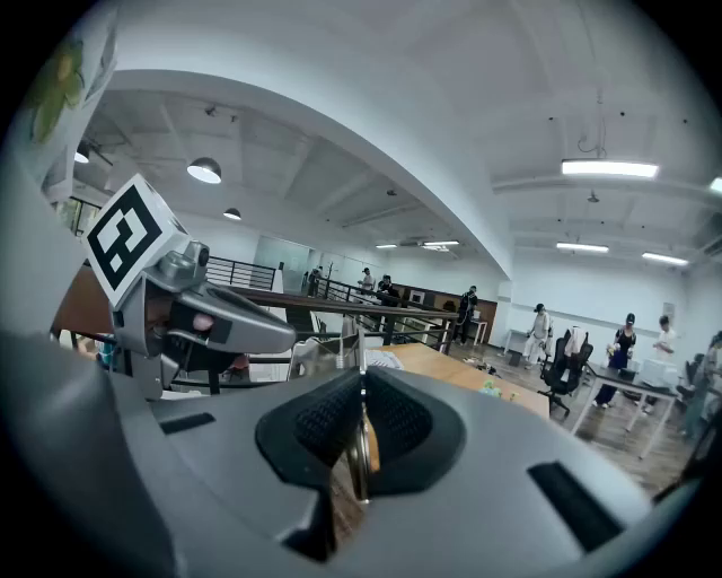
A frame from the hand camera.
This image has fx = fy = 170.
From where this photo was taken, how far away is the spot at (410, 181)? 138.5 centimetres
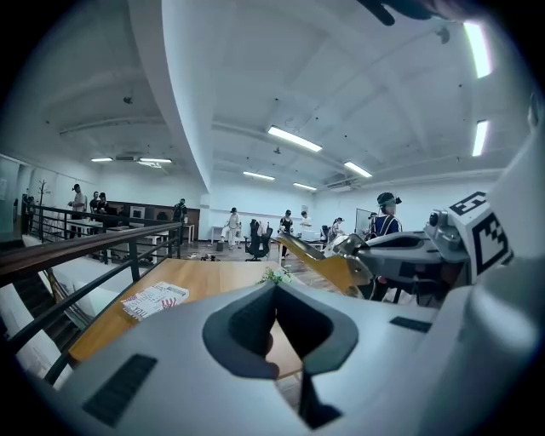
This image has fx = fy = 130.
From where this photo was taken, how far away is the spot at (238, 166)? 493.6 centimetres
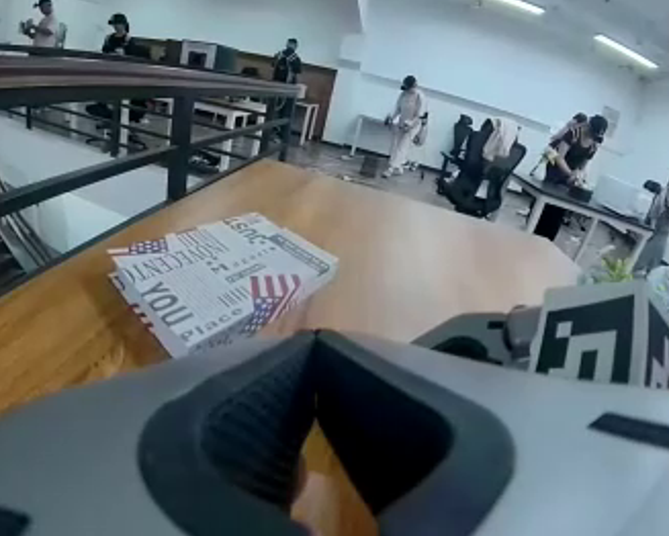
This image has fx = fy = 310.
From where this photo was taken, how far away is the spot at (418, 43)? 415.0 centimetres
